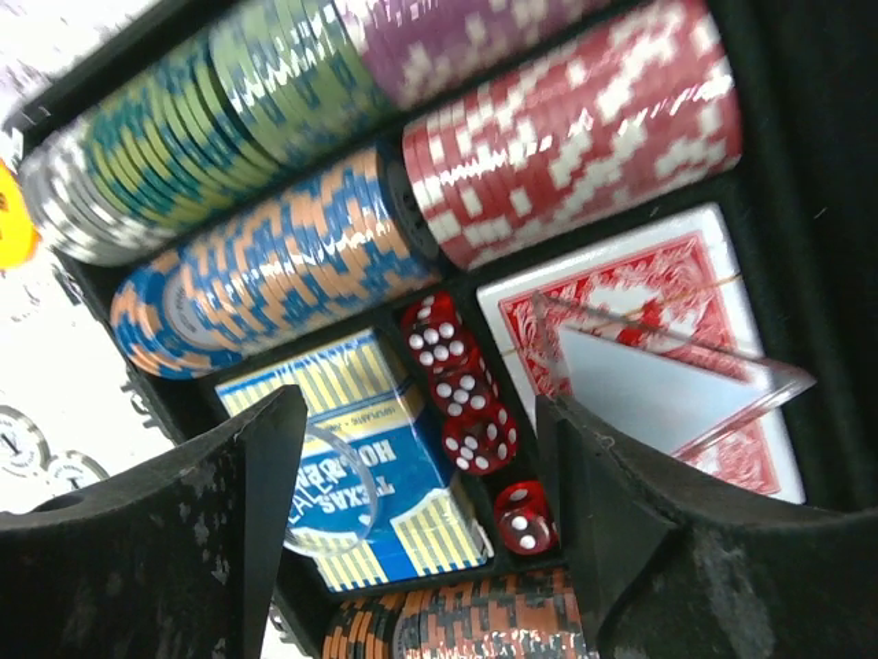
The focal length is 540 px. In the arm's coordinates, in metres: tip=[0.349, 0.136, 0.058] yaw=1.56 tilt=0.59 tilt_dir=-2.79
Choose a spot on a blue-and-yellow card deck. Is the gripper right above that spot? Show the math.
Blue-and-yellow card deck: at (361, 394)
Spot straight below the gripper: (434, 384)
Error right in the image ≈ -0.025 m
Error up in the image ≈ -0.006 m
Image right, in the arm's axes = (cos(yaw), sin(yaw)) = (cos(1.56), sin(1.56)) = (0.011, 1.000)
Image up, in the arm's axes = (-sin(yaw), cos(yaw)) = (-1.000, 0.011)
Move = error right × image right + error up × image up = -0.025 × (0.011, 1.000) + (-0.006) × (-1.000, 0.011) = (0.006, -0.025) m
Target = tip + move = (0.349, 0.136) + (0.006, -0.025) = (0.355, 0.111) m
Distance to move = √(0.006² + (-0.025)²) = 0.026 m
Lined up (within 0.02 m)? 0.026 ≥ 0.02, so no
